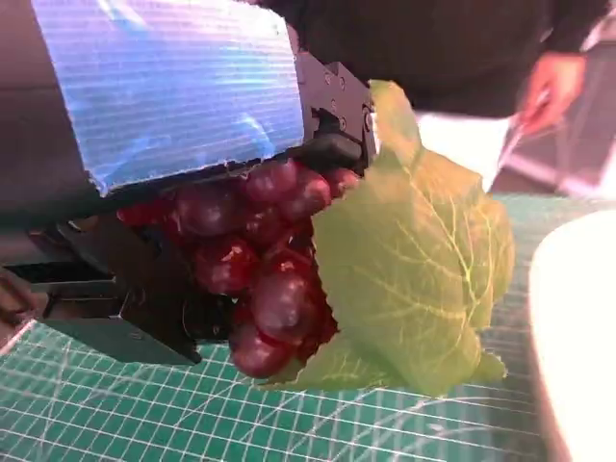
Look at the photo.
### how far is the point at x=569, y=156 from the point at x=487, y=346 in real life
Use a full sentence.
Going straight from the point at x=487, y=346 to the point at x=569, y=156 covers 168.3 cm.

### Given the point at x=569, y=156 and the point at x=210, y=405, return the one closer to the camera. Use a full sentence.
Out of the point at x=569, y=156 and the point at x=210, y=405, closest to the camera is the point at x=210, y=405.

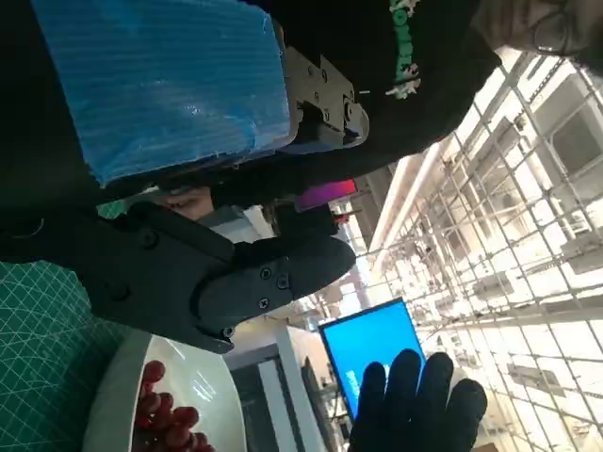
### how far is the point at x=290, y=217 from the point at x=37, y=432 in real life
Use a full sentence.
Going straight from the point at x=37, y=432 to the point at x=290, y=217 covers 220.3 cm.

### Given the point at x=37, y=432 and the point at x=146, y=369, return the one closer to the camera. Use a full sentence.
Out of the point at x=37, y=432 and the point at x=146, y=369, closest to the camera is the point at x=37, y=432.

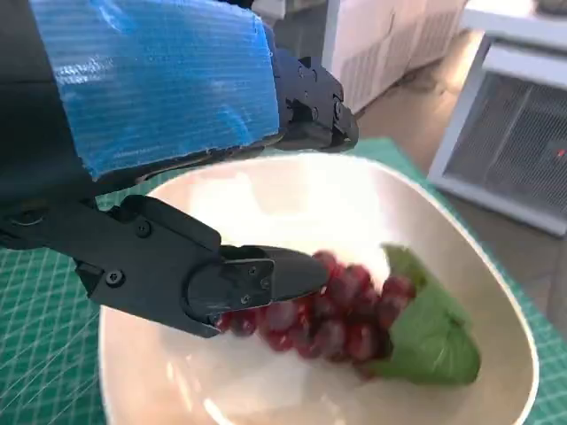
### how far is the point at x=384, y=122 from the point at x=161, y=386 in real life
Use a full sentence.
Going straight from the point at x=161, y=386 to the point at x=384, y=122 covers 204.1 cm.

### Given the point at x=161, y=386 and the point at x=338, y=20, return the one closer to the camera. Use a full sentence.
Out of the point at x=161, y=386 and the point at x=338, y=20, closest to the camera is the point at x=161, y=386.

